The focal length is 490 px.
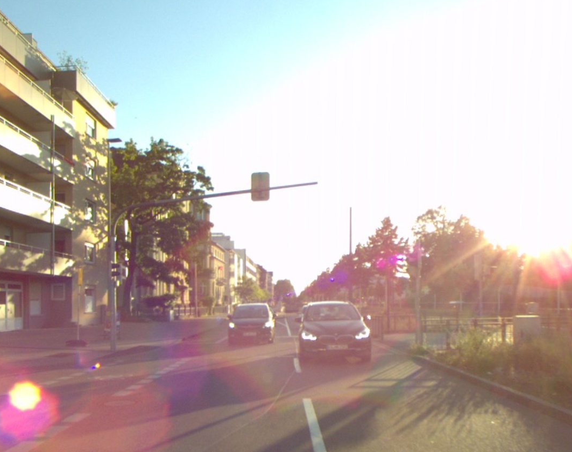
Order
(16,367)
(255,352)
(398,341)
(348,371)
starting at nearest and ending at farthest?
(348,371)
(16,367)
(255,352)
(398,341)

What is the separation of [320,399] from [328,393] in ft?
2.00

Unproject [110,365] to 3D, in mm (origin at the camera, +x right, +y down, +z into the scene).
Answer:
(-5149, 4011, 13408)

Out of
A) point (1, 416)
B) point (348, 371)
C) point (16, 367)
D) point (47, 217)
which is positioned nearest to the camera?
point (1, 416)

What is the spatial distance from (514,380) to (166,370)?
25.9 ft

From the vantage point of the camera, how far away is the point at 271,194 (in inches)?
675

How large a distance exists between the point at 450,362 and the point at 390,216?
16.1 m

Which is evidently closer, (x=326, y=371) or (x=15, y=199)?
(x=326, y=371)

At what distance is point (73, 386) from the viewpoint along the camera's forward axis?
9626mm

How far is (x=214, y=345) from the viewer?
19.5 metres

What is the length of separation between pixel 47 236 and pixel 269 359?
17.6 m

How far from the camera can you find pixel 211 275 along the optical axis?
74422mm

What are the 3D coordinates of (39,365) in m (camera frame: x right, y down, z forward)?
(-7.14, 3.95, 13.08)

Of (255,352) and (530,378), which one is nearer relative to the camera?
(530,378)

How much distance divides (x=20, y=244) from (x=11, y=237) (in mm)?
675

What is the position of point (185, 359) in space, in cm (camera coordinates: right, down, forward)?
(-315, 412, 1446)

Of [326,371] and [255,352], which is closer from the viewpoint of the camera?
[326,371]

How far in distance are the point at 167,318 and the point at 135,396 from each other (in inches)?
1327

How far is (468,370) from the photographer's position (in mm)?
10172

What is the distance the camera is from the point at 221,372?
11.4 metres

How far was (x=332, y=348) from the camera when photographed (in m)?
12.2

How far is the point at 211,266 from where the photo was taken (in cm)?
7459

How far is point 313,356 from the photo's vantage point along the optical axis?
12188 mm
